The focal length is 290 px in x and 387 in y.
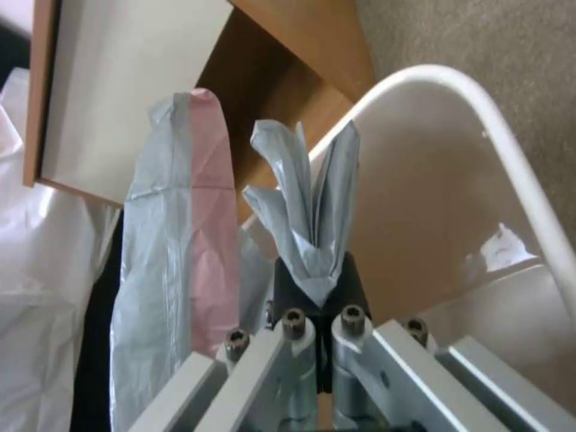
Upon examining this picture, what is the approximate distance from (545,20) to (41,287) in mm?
711

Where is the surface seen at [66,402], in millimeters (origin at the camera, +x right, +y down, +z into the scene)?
(-329, 210, 426)

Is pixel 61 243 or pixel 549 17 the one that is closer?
pixel 549 17

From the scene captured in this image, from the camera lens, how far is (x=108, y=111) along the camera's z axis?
0.391 metres

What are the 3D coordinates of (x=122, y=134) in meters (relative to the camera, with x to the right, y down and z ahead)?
(-0.240, -0.086, 0.419)

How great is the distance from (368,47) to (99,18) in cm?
44.0

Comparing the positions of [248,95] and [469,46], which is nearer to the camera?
[469,46]

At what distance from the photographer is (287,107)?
1.938 feet

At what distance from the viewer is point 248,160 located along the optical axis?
0.678 metres

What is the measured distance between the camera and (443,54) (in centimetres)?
43.7

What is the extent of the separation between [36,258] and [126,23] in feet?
1.193

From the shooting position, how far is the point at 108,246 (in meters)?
0.559

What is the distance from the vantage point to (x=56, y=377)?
1.392 feet

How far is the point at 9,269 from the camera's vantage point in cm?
40.5

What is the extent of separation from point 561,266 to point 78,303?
0.589m

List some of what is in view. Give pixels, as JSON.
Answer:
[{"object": "garbage bag", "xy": [309, 204]}]

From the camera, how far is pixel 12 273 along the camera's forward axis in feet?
1.319

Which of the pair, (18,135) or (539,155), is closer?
(539,155)
